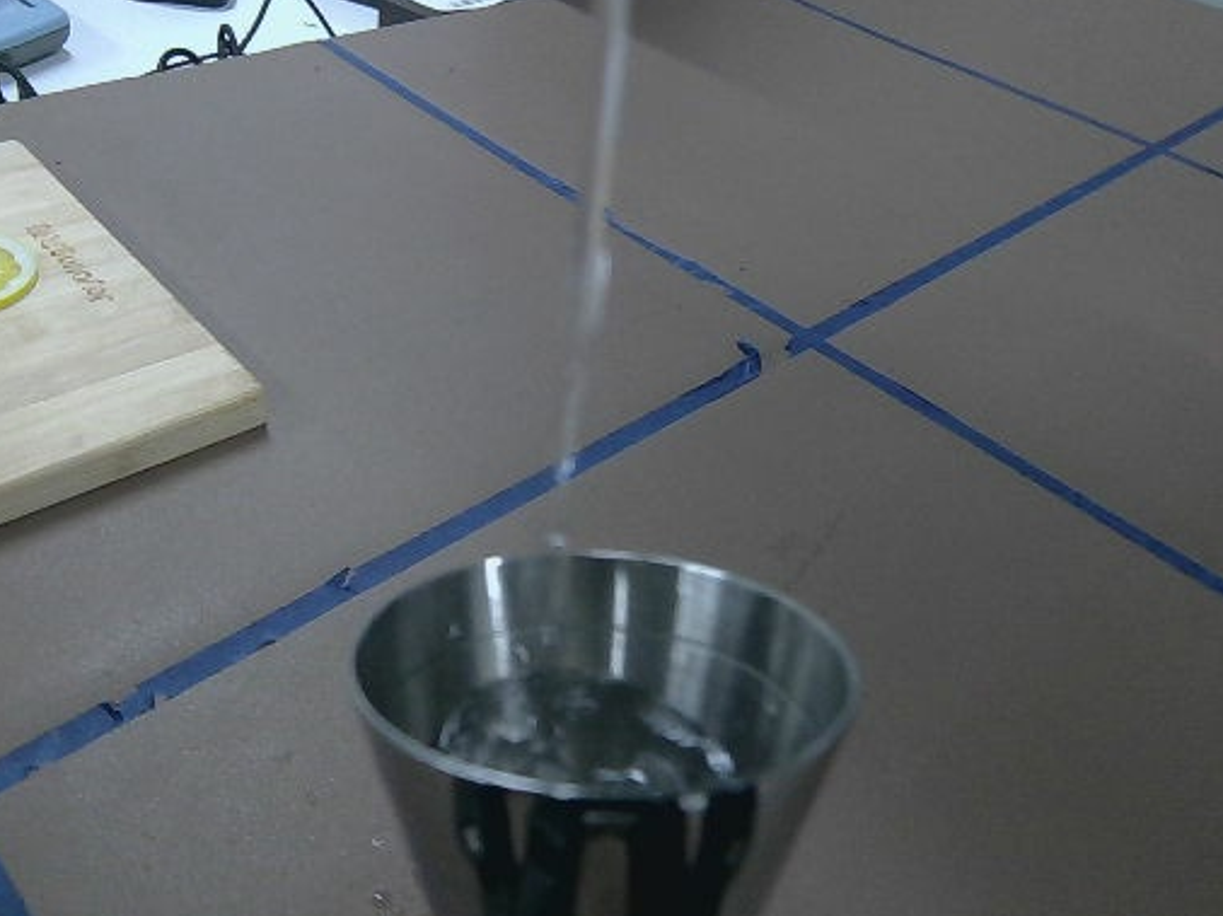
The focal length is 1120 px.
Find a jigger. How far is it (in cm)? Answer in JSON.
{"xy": [610, 731], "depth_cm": 13.6}
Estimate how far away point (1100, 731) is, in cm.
36.0
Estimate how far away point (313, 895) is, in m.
0.29
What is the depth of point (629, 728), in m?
0.14
